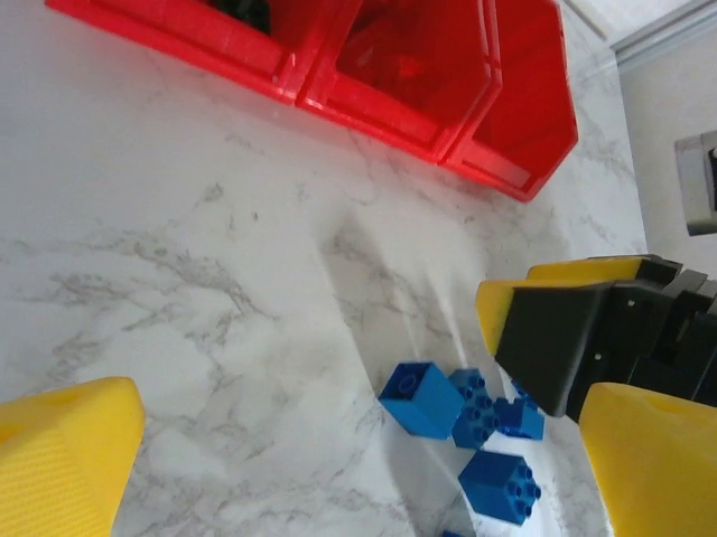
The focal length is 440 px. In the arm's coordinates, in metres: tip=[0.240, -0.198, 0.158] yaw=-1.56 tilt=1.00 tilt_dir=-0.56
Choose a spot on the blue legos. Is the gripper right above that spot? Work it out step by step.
Blue legos: at (465, 420)
Spot straight below the gripper: (162, 392)
Error right in the image ≈ 0.197 m
Error up in the image ≈ -0.018 m
Image right, in the arm's axes = (cos(yaw), sin(yaw)) = (cos(-1.56), sin(-1.56)) = (0.011, -1.000)
Image up, in the arm's axes = (-sin(yaw), cos(yaw)) = (1.000, 0.011)
Move = error right · image right + error up · image up = 0.197 · (0.011, -1.000) + (-0.018) · (1.000, 0.011) = (-0.016, -0.197) m
Goal = tip + move = (0.240, -0.198) + (-0.016, -0.197) = (0.224, -0.395) m
Length of the move = √((-0.016)² + (-0.197)²) = 0.198 m
Lined up (within 0.02 m)? 0.198 ≥ 0.02, so no
